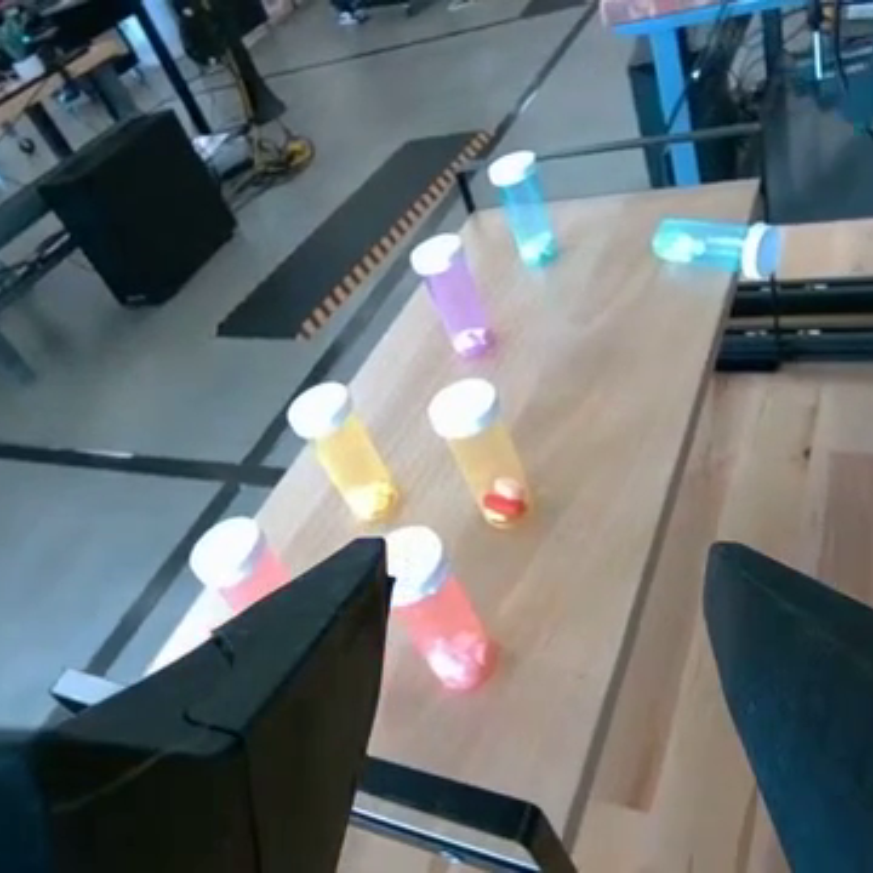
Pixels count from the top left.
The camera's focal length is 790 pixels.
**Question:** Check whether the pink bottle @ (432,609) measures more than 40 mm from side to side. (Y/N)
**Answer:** N

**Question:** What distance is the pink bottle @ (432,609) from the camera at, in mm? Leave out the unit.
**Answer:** 246

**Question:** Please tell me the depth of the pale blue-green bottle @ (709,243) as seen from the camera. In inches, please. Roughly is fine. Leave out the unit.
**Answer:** 17

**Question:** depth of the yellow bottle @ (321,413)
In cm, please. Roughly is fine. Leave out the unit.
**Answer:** 32

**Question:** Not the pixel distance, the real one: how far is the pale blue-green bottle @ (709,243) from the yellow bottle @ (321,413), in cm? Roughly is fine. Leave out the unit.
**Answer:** 23

